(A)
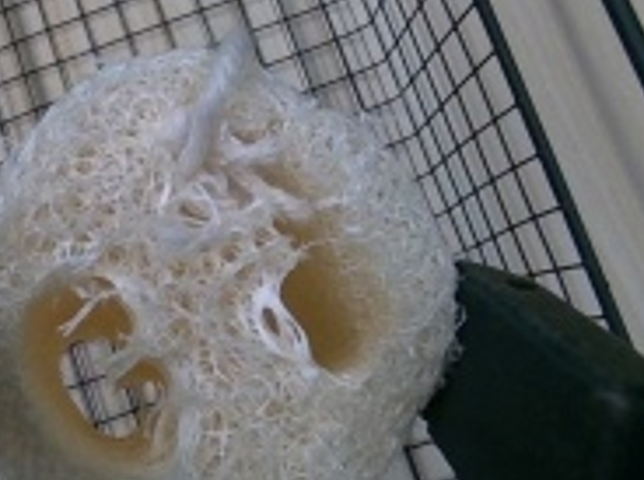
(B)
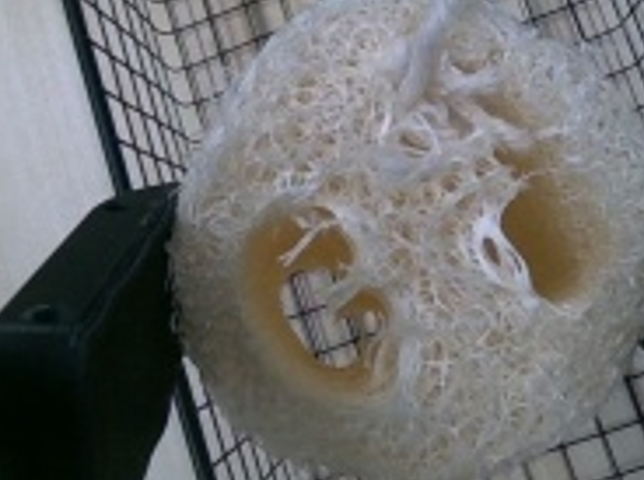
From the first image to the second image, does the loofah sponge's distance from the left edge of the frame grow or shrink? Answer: grow
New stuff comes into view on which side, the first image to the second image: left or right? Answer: left
